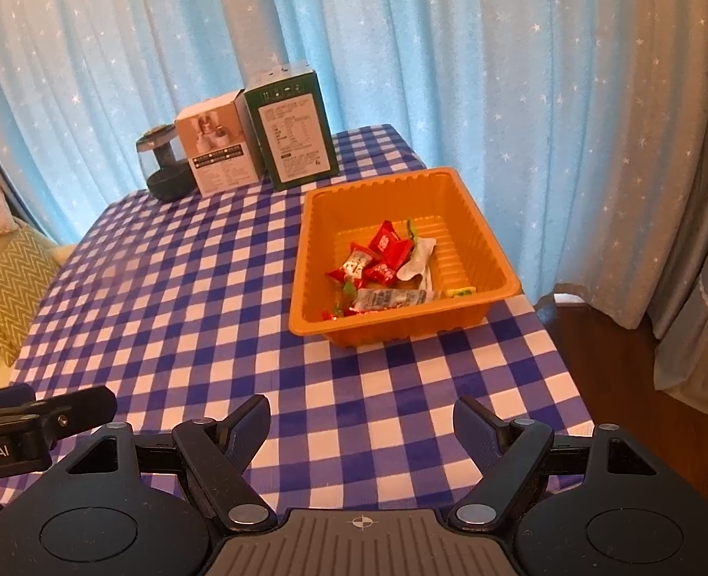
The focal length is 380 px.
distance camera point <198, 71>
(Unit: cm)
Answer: 88 cm.
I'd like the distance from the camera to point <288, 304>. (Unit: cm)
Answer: 47 cm.
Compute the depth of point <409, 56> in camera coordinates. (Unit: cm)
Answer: 83 cm.
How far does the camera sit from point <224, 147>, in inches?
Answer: 28 in.
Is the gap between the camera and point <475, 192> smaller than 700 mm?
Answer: No.
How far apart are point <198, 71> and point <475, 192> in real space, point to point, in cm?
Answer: 84 cm.
